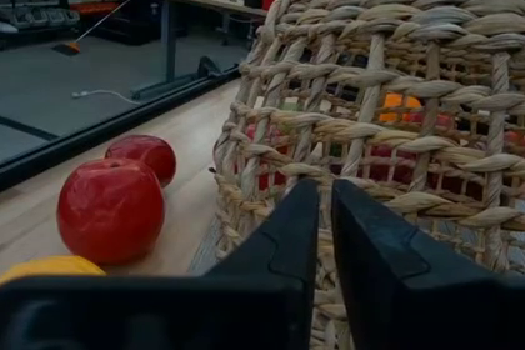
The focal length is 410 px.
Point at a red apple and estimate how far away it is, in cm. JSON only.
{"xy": [110, 209], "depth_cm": 28.4}
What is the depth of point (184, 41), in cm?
429.0
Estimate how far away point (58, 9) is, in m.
3.376
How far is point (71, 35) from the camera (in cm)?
356.7
